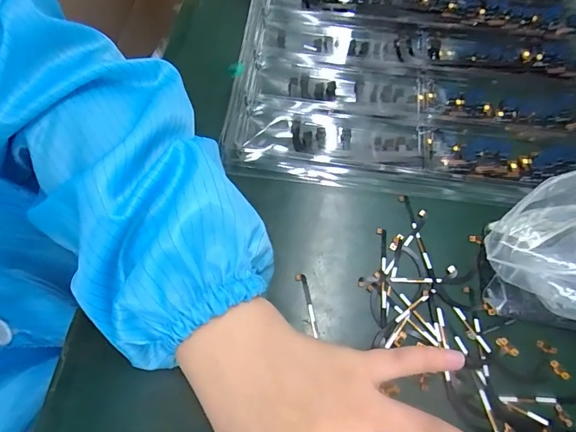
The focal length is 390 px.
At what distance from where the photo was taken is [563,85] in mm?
293

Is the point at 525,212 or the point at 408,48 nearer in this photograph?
the point at 525,212

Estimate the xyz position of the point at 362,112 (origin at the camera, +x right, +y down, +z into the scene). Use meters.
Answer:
(0.052, -0.073, 0.279)

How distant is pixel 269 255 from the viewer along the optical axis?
0.220m

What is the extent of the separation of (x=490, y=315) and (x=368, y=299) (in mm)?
73

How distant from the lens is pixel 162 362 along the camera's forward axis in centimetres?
21.0

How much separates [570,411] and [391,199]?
15.2cm

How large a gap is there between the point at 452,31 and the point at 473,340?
0.226 meters

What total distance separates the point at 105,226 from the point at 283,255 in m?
0.115

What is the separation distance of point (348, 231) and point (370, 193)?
0.030 metres

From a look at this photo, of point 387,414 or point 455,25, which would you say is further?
point 455,25

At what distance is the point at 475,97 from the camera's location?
29.1 centimetres

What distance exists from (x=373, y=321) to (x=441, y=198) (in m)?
0.097

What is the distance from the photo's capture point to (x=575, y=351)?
24.0cm

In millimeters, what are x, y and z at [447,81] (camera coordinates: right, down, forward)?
(116, -99, 291)

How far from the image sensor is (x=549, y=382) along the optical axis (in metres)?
0.233

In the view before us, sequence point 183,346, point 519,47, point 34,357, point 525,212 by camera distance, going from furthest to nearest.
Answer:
point 519,47
point 34,357
point 525,212
point 183,346

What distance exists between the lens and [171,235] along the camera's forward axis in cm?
17.0

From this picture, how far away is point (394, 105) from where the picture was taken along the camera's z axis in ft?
0.945

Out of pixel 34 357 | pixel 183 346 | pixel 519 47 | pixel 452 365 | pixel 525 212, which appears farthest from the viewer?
pixel 519 47

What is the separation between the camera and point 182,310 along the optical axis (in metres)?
0.178

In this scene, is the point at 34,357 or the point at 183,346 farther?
the point at 34,357

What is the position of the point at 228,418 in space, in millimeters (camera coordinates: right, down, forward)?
(-27, 91, 177)
